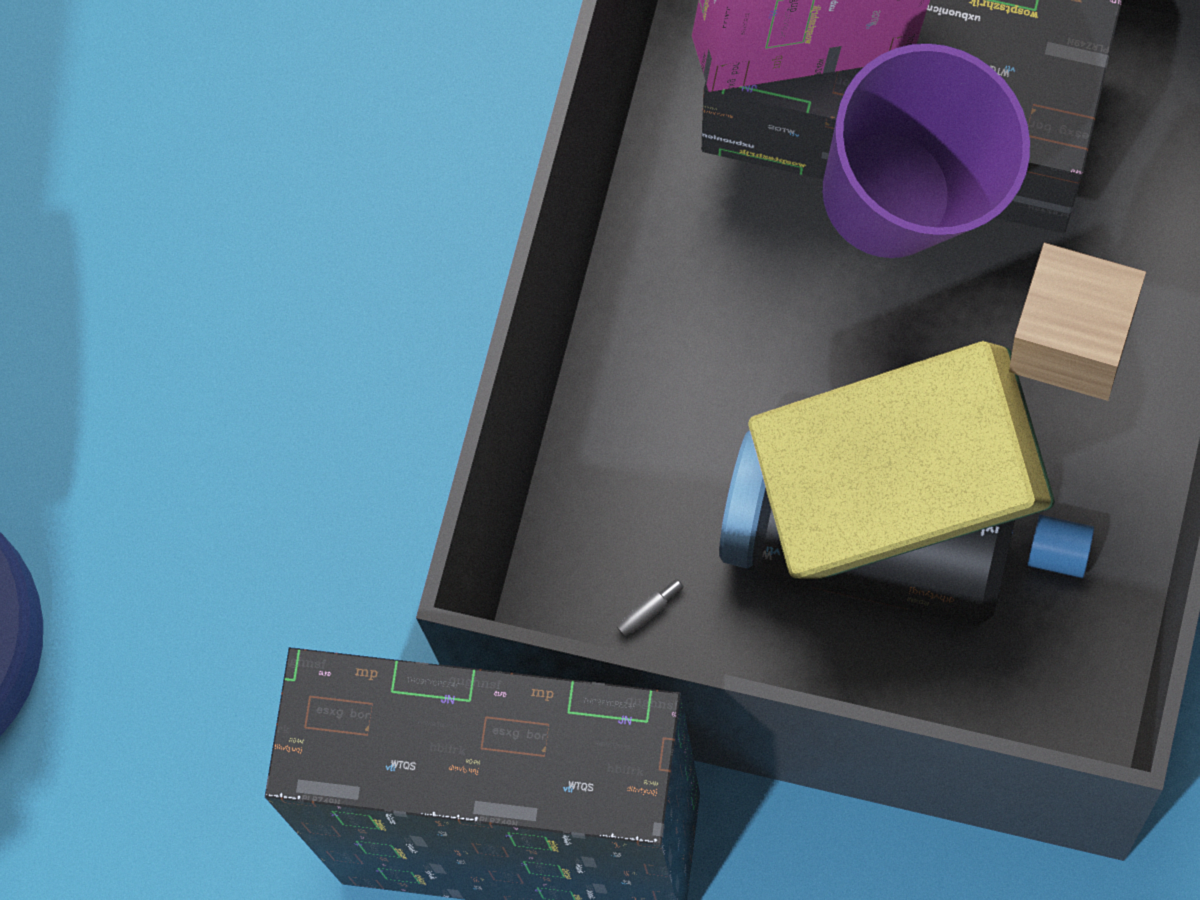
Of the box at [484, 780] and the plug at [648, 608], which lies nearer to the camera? box
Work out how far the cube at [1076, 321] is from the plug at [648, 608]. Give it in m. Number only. 0.25
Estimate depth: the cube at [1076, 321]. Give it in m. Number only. 1.35
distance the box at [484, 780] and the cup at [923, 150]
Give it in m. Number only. 0.36
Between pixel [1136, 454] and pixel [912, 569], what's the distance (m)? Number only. 0.14
